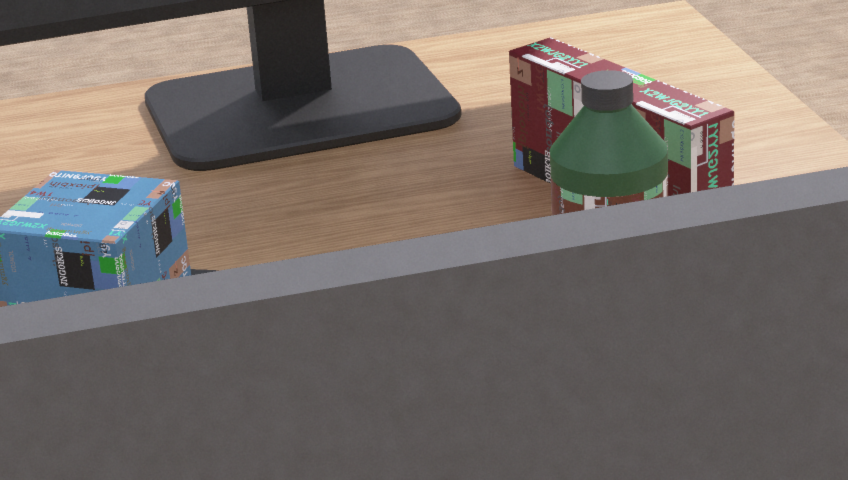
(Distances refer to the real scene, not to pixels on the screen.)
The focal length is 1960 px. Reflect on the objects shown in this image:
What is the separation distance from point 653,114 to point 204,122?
0.387 metres

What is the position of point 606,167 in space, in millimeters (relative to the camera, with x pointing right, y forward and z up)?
(105, 1122, 42)

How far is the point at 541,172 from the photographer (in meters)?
1.358

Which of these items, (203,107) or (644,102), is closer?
(644,102)

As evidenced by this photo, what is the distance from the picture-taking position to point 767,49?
3905 mm

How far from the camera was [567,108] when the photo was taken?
4.295 ft

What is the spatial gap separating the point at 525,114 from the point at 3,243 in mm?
549

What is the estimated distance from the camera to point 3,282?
885 mm

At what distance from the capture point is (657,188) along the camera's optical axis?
3.736 ft

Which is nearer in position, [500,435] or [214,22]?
[500,435]

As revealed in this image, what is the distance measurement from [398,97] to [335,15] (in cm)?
278.7

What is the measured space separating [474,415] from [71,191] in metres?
0.427

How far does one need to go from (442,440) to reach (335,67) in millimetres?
1047

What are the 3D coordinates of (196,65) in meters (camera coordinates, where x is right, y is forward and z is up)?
(-0.468, 4.023, 0.359)

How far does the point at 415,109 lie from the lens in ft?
4.804

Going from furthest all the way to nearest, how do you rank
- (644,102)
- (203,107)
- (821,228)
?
(203,107), (644,102), (821,228)

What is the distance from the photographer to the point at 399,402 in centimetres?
51.7

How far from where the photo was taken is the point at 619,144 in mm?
1125

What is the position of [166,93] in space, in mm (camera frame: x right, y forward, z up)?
(-201, 1525, 114)

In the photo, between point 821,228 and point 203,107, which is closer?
point 821,228

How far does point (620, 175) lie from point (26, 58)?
124.64 inches

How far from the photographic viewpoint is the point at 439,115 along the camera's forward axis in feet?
4.760

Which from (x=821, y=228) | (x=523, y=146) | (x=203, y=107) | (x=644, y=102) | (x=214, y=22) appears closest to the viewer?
(x=821, y=228)
